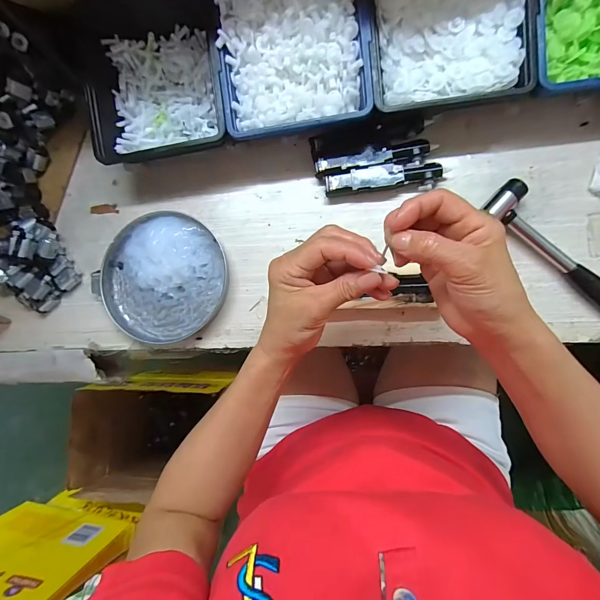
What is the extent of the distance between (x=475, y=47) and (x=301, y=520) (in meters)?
0.428

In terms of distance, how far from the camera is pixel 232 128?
33.1 centimetres

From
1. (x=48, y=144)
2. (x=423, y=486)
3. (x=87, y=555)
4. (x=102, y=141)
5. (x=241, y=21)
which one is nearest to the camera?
(x=423, y=486)

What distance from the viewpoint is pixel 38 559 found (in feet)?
1.700

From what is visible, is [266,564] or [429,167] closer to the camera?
[266,564]

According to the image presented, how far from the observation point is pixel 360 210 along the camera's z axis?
14.25 inches

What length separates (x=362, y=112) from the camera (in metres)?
0.317

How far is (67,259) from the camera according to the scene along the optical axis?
396 mm

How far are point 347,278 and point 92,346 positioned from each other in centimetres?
32.0

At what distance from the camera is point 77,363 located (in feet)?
1.272

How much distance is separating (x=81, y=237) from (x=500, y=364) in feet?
1.508

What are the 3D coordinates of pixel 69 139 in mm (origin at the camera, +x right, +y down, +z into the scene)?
(-287, -199, 411)

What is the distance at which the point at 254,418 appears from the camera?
28.3 cm

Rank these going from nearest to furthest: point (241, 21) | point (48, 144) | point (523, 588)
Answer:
1. point (523, 588)
2. point (241, 21)
3. point (48, 144)

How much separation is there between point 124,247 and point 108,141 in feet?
0.373

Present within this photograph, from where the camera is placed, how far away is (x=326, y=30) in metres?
0.312

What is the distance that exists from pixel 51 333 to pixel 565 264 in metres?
0.567

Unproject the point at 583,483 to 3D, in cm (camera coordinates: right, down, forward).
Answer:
(21.7, 14.0, 25.3)

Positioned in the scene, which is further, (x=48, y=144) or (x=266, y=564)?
(x=48, y=144)

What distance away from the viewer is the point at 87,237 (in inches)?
15.79

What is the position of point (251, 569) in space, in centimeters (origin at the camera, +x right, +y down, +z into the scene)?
(-2.8, 15.5, 18.9)

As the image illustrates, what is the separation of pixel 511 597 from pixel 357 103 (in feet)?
1.272
